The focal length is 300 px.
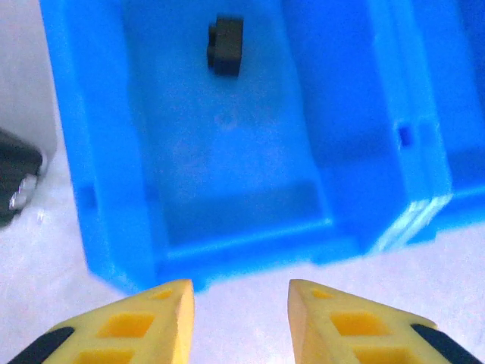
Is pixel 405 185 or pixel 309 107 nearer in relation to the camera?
pixel 405 185

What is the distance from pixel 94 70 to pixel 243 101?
0.387 feet

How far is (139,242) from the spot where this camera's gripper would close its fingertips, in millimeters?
89

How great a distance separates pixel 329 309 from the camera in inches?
2.75

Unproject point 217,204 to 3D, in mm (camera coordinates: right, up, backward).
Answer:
(-17, -17, -235)

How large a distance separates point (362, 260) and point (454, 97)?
15.9 centimetres

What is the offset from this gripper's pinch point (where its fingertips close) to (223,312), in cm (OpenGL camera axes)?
(-1.2, -6.8, -14.2)

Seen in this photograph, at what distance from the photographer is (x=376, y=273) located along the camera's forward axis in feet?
0.801

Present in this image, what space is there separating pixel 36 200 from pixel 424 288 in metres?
0.322

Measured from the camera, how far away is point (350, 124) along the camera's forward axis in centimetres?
17.1

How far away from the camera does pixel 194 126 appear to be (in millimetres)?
236

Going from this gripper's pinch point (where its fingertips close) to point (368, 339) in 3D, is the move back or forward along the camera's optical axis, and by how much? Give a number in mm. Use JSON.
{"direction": "back", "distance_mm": 35}

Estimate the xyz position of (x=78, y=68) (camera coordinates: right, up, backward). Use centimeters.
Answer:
(-7.0, 5.0, -12.9)

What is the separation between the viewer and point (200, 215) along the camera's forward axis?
0.234 m

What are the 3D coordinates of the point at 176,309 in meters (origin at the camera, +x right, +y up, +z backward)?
(-0.015, -0.030, -0.070)

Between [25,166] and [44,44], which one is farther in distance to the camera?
[44,44]

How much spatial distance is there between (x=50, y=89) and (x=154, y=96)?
8.2 centimetres

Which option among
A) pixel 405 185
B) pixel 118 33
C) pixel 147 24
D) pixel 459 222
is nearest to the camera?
pixel 405 185

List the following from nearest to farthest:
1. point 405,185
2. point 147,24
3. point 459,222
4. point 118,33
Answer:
point 405,185 → point 459,222 → point 118,33 → point 147,24

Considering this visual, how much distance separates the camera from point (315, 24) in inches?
7.58

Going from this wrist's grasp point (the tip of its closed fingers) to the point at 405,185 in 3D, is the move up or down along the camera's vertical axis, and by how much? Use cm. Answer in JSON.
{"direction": "up", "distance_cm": 3.4}

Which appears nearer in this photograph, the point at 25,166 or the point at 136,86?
the point at 25,166

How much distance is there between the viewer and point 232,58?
21.0 cm

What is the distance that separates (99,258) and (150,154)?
0.123 metres

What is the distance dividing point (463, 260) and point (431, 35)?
19.3 centimetres

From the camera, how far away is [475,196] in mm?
231

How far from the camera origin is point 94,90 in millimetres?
144
